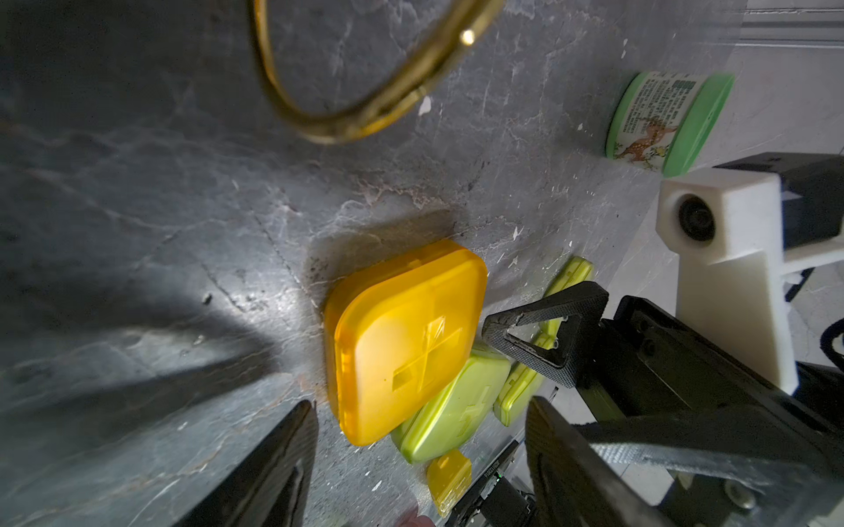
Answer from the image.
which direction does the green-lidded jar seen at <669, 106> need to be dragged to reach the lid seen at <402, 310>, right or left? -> Left.
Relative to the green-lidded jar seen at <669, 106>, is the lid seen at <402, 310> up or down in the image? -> Down.
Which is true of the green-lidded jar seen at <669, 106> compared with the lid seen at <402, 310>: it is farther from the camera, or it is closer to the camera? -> Farther.
